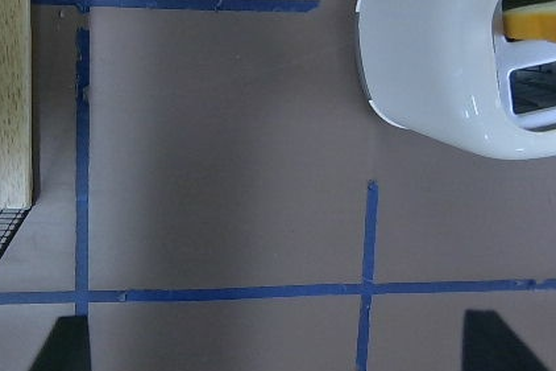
With respect to the gripper tips, the lateral displacement of the toaster at [431, 53] is four inches to the right.
The along-axis distance from the fingertips to the toaster at [431, 53] works out to eight inches.
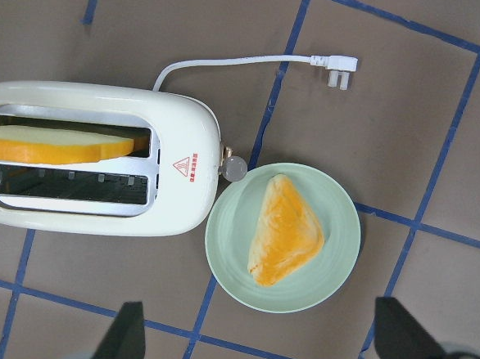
With respect to the gripper tips, the lateral displacement of the white two-slot toaster at [182, 207] is two inches to the left.
The along-axis distance from the fingertips to the white two-slot toaster at [182, 207] works out to seven inches.
